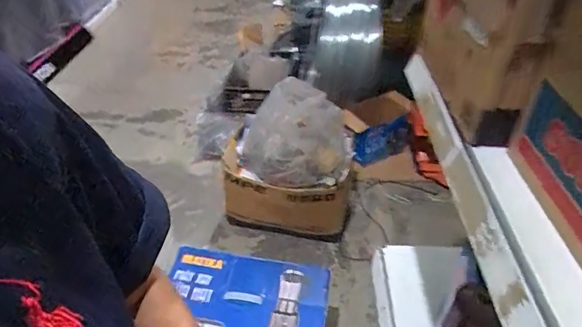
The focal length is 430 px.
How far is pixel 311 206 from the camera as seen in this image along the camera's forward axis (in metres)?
1.43

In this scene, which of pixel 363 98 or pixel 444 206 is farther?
pixel 363 98

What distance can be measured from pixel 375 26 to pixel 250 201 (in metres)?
0.84

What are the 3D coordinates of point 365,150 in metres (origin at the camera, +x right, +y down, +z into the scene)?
(0.320, -0.055, 1.871)

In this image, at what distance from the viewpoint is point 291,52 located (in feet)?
7.75

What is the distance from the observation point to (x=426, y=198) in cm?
177.5

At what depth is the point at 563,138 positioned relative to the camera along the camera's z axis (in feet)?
1.06

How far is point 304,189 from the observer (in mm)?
1386

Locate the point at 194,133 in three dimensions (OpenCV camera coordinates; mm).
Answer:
(-447, -138, 2020)

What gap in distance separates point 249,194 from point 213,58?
1.28 m

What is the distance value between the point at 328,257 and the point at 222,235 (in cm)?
39.3

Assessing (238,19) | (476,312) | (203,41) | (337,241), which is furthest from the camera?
(203,41)

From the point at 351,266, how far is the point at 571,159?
1.29 meters

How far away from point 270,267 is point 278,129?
0.44 metres

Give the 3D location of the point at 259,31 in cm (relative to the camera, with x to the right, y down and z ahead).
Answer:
(-15.6, -64.4, 212.8)

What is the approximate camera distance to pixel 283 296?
1.08 metres

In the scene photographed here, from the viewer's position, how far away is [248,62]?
2.13m

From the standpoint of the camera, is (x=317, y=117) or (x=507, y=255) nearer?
(x=507, y=255)

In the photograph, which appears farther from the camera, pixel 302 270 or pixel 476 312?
pixel 302 270

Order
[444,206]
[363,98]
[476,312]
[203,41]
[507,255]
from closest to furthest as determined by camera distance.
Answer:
[507,255] → [476,312] → [444,206] → [363,98] → [203,41]

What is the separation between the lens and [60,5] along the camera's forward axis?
2278 millimetres

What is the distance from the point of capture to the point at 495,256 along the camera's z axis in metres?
0.32

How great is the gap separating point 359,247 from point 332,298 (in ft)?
1.14
